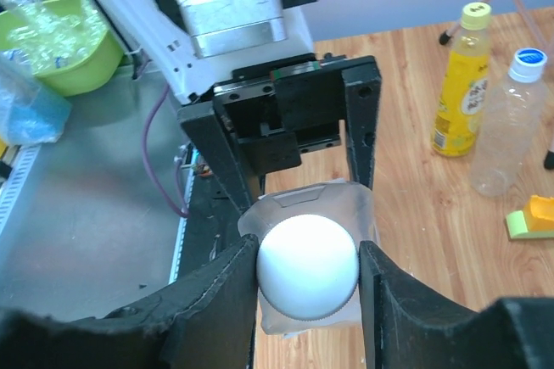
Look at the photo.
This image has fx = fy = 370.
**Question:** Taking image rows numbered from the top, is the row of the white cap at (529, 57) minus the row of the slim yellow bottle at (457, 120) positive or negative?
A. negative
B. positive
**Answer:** A

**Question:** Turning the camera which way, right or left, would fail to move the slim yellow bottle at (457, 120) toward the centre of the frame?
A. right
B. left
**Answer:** B

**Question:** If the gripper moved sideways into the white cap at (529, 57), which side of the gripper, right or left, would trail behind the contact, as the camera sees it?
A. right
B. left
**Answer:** B

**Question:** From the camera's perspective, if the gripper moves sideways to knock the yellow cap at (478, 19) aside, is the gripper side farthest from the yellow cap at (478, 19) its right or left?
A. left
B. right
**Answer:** A

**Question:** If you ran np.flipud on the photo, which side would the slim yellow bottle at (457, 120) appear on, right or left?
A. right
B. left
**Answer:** A

